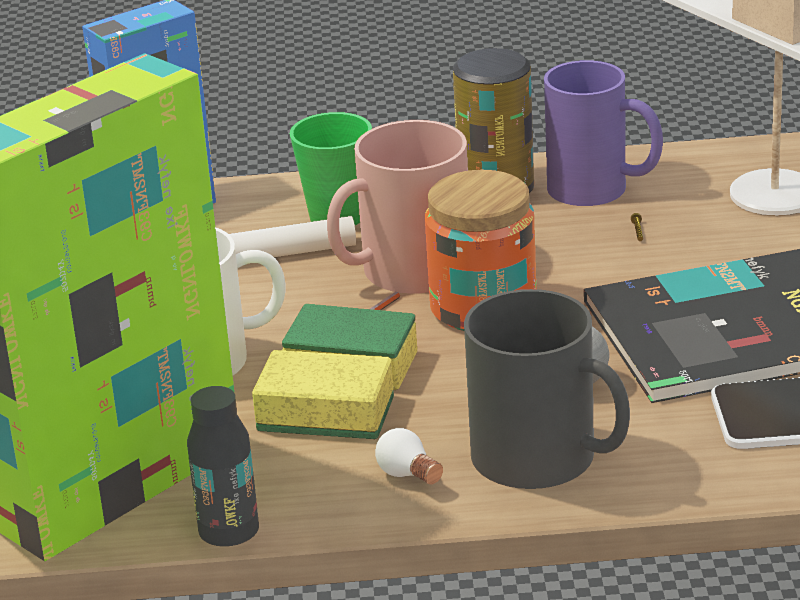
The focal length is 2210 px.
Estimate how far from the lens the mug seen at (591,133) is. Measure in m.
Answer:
1.86
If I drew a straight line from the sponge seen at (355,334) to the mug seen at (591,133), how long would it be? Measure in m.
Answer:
0.32
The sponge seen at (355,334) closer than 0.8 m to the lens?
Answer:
No
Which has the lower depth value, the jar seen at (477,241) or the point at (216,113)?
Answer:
jar seen at (477,241)
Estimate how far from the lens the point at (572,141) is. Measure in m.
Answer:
1.87
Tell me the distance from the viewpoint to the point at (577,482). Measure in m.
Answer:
1.55
